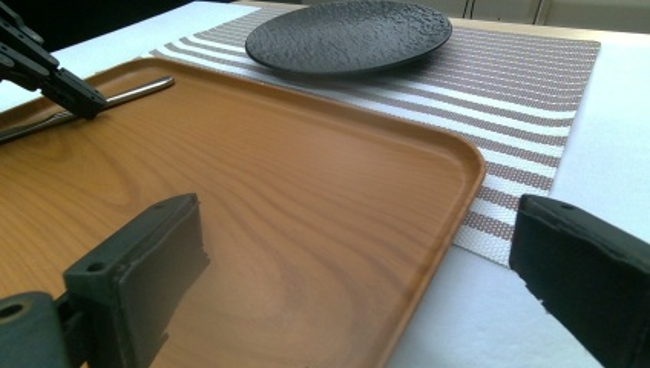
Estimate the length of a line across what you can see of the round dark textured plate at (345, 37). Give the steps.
Actual span ≈ 20.1 cm
Opposite edges: (249, 38), (448, 38)
Apparent span = 448 - 249 = 199 px
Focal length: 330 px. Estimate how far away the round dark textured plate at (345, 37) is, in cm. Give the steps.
Distance = focal length × actual span / apparent span = 330 × 20.1 / 199 = 33.3 cm
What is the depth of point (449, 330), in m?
0.134
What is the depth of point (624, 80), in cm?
26.2
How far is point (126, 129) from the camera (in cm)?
27.0
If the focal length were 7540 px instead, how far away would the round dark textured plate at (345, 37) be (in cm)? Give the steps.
Distance = focal length × actual span / apparent span = 7540 × 20.1 / 199 = 761.6 cm
